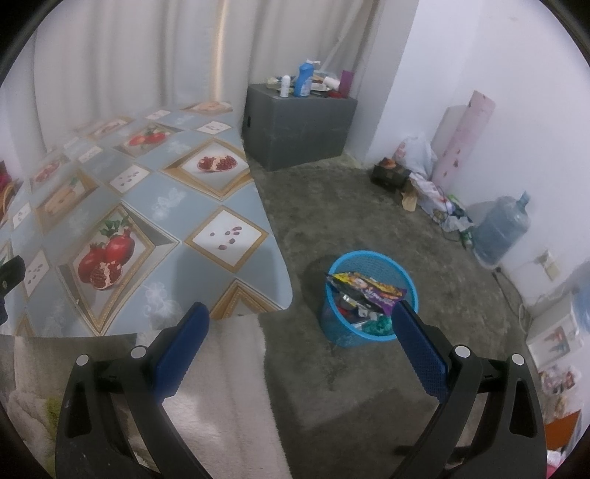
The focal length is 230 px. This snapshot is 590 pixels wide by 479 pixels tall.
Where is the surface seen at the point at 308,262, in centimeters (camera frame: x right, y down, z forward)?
(3.3, 6.8, 78.0)

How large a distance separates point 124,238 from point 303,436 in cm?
58.7

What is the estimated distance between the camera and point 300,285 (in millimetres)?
718

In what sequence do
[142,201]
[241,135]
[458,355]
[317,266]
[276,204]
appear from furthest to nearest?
[241,135], [276,204], [317,266], [142,201], [458,355]

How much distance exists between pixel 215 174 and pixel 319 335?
1.725ft

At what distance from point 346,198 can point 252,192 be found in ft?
2.821

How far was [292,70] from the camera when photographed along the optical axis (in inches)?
40.45

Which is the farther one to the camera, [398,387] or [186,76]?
[186,76]

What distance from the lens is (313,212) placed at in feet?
3.122

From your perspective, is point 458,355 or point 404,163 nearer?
point 458,355

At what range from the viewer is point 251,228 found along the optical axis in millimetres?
232

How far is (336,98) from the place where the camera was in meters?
0.983

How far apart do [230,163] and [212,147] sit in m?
0.059

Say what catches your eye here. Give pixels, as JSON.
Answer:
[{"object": "round blue plastic mesh wastebasket", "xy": [368, 328]}]

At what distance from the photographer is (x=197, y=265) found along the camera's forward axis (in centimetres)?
19.2

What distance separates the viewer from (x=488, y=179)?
99.0 cm

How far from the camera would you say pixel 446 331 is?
2.269ft

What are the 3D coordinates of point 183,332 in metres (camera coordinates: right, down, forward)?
(-0.046, 0.036, 0.078)
